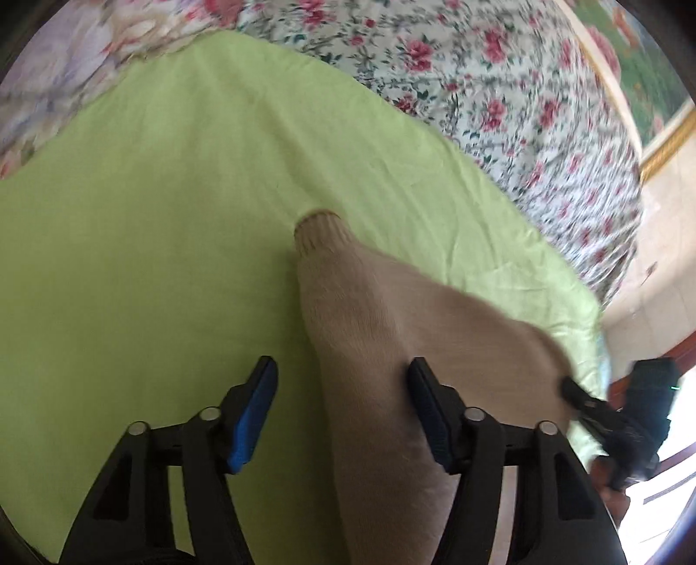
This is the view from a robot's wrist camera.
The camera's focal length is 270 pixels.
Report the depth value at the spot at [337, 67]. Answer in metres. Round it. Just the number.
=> 0.25
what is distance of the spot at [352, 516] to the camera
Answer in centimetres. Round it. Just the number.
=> 8
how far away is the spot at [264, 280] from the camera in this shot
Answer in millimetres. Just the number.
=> 153
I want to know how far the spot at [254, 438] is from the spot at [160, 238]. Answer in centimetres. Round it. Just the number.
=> 12
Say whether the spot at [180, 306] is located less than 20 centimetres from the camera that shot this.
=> Yes
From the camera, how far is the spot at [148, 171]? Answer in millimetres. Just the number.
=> 131
